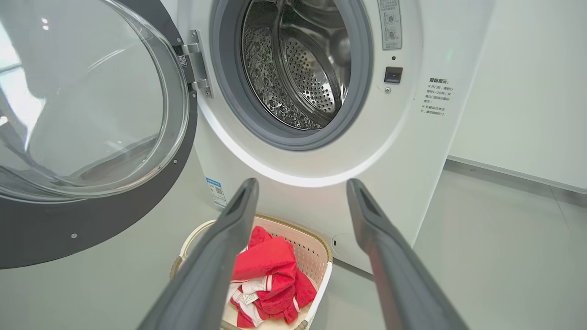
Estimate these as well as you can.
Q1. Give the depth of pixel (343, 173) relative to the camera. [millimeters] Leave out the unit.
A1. 427

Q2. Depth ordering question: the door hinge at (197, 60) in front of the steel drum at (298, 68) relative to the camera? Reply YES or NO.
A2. YES

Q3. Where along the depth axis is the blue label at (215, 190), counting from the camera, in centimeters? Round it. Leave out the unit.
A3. 68

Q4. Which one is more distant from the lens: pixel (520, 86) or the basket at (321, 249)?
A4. pixel (520, 86)

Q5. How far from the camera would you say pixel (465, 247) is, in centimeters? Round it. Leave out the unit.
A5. 61

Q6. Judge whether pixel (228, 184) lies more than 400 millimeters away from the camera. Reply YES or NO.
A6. YES

